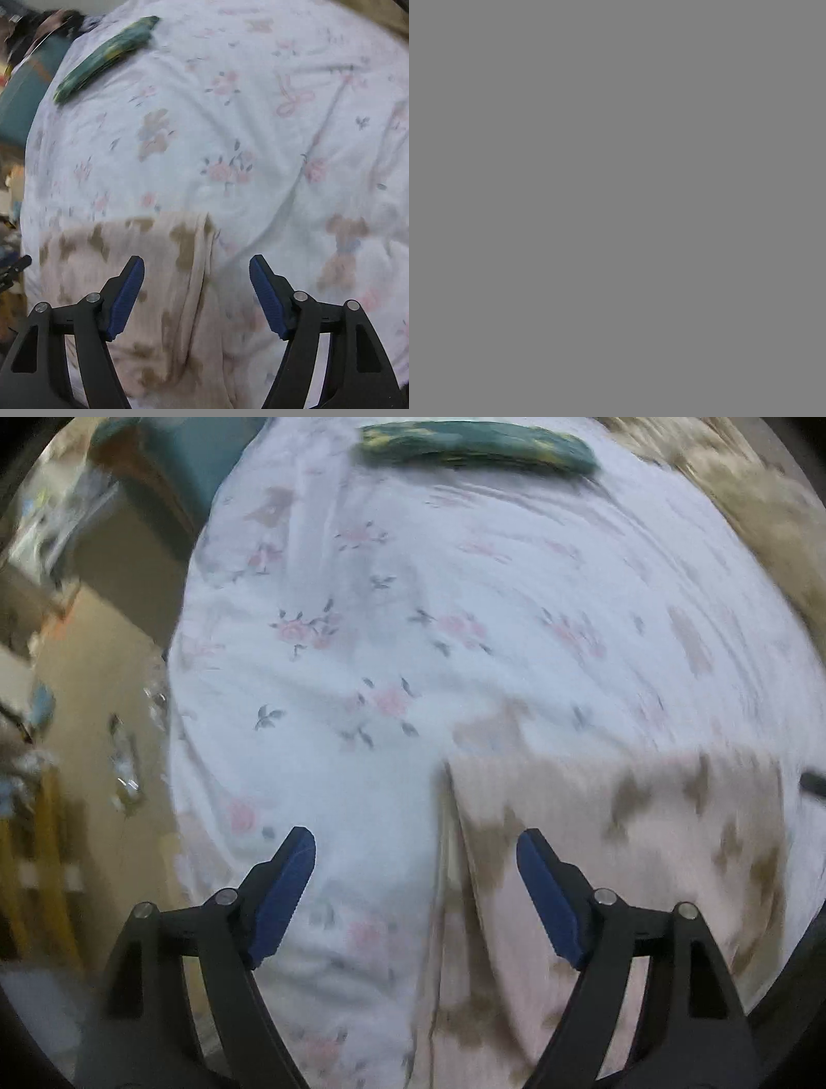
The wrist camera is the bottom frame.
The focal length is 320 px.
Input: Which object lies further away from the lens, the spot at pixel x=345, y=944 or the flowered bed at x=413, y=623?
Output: the flowered bed at x=413, y=623
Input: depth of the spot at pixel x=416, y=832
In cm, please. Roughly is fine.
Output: 18 cm
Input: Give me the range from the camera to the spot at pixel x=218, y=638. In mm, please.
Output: 222 mm
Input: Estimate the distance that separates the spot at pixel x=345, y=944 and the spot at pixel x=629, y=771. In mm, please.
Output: 216 mm
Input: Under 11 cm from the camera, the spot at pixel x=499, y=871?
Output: no
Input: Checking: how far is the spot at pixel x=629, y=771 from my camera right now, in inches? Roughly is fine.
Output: 7 in
